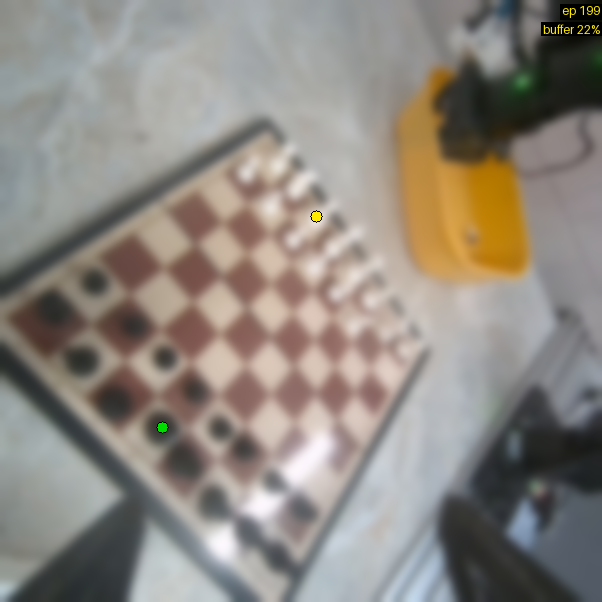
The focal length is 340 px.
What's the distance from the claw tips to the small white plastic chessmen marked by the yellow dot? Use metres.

0.273 m

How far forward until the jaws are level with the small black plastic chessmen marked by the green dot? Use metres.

0.110 m

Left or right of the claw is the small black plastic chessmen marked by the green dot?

left

